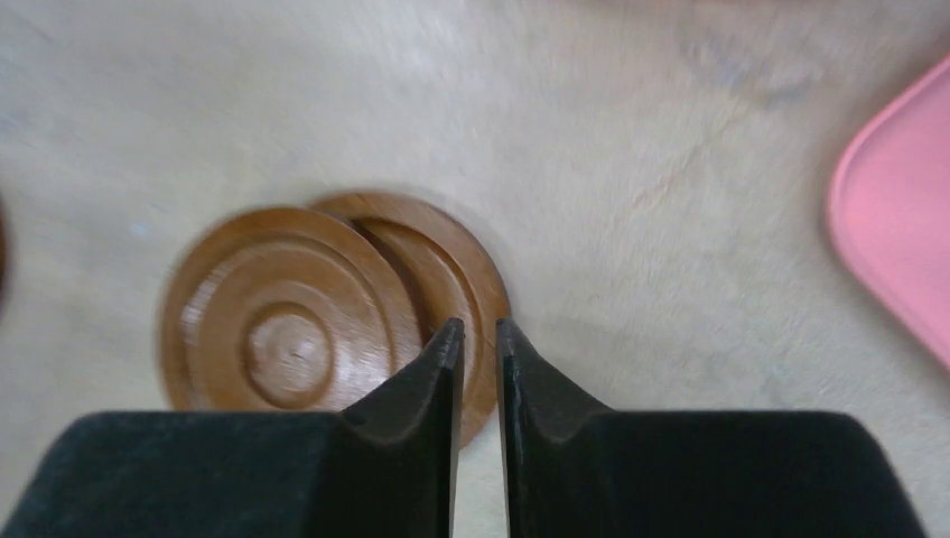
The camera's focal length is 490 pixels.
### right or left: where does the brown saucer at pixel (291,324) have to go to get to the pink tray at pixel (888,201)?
right

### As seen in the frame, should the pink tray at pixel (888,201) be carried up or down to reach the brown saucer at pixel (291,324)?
down

